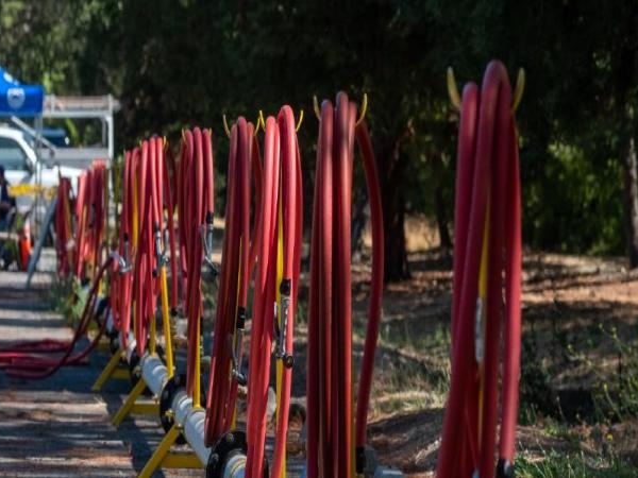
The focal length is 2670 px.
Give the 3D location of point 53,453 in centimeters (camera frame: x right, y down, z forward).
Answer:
(-152, 123, 1531)

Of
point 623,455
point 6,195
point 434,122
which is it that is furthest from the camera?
point 6,195

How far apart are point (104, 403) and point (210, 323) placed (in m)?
6.37

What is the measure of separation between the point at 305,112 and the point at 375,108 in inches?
30.9

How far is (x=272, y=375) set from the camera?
61.8 ft

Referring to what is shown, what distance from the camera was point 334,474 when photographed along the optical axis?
28.5 feet

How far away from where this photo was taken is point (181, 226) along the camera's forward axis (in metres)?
14.9

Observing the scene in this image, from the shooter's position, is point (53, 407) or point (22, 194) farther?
point (22, 194)

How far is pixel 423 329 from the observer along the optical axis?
91.7ft

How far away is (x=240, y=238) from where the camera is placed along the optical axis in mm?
11402

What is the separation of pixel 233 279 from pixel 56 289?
64.1 feet

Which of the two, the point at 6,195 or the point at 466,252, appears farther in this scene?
the point at 6,195

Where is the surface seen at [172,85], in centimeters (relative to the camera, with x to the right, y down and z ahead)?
(-206, -217, 3767)

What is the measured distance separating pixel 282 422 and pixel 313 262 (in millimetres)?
998

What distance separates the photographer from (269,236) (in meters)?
10.2

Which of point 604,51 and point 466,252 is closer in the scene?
point 466,252

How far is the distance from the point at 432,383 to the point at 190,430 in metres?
6.14

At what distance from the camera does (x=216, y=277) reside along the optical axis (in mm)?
13255

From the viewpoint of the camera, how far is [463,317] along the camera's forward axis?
21.1ft

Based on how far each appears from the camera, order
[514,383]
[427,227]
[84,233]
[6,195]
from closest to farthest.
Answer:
1. [514,383]
2. [84,233]
3. [6,195]
4. [427,227]

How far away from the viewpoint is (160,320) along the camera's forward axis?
697 inches

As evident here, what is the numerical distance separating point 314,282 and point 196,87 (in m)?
27.2

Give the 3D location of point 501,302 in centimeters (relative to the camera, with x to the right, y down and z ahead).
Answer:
(46, 16, 675)
